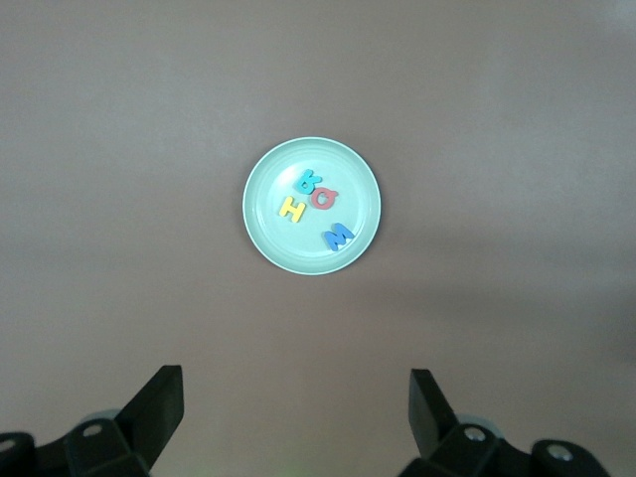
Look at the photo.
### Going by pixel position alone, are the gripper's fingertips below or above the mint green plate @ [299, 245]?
The gripper's fingertips appear below the mint green plate @ [299, 245] in the shot.

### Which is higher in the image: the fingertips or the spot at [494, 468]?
The fingertips are higher in the image.

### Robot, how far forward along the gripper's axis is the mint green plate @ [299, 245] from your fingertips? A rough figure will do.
About 17 in along the axis.

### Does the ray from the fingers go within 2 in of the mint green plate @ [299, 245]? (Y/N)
Y.

